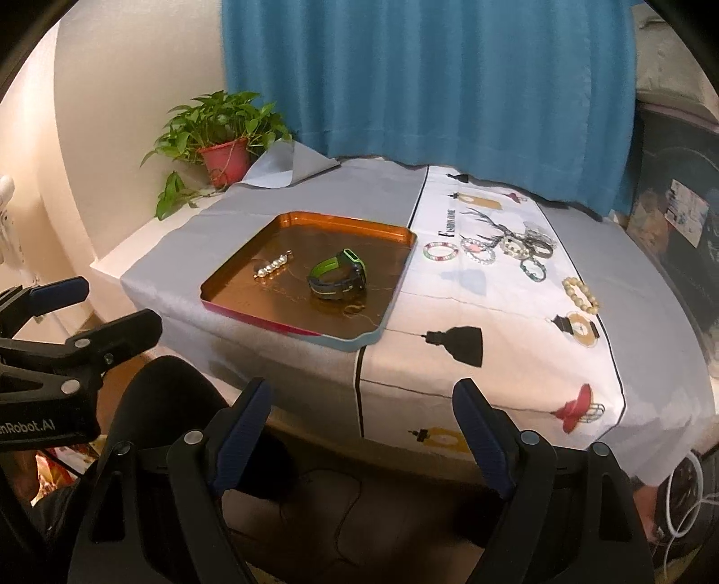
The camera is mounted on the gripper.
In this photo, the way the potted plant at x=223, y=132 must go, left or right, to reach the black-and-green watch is right.
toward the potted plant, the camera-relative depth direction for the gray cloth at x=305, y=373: farther
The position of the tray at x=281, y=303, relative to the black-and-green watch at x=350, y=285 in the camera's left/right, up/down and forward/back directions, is 3.4 inches left, 0.8 inches down and 0.4 inches forward.
